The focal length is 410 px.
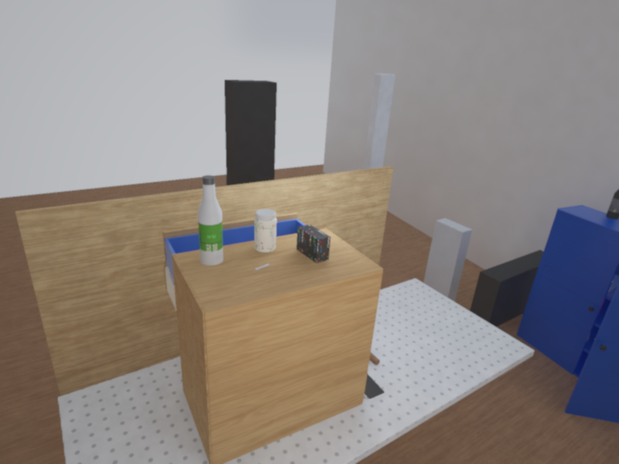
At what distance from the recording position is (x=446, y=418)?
2.09 m

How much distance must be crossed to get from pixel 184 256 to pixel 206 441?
49.0 centimetres

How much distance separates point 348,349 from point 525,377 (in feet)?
5.90

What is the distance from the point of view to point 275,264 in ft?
3.57

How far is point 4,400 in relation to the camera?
2.03m

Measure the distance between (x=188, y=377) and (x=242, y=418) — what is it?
222 mm

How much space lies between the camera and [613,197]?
229.2 cm

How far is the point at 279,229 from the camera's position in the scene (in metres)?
1.45

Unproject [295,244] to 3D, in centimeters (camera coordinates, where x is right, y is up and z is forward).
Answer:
(-4.3, -3.8, 120.9)

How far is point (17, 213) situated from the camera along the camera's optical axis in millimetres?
1247

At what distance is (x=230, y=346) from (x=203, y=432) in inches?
12.99

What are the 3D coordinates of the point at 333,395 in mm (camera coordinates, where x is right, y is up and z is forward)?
(72, -485, 1203)

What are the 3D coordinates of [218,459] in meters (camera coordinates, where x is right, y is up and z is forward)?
(-0.238, -0.598, 1.064)

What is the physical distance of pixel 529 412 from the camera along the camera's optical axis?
216.3 centimetres

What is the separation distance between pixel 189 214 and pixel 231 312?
757mm

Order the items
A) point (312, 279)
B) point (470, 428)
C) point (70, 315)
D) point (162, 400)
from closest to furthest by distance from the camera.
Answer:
point (312, 279) → point (162, 400) → point (70, 315) → point (470, 428)

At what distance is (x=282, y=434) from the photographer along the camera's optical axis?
3.787ft

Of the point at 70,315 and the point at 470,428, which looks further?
the point at 470,428

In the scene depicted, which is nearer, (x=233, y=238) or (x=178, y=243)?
(x=178, y=243)

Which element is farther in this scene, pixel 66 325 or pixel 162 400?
pixel 66 325

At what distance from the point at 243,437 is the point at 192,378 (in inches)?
8.17

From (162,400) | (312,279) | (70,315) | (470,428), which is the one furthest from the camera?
(470,428)

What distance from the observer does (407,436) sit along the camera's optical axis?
1.98m
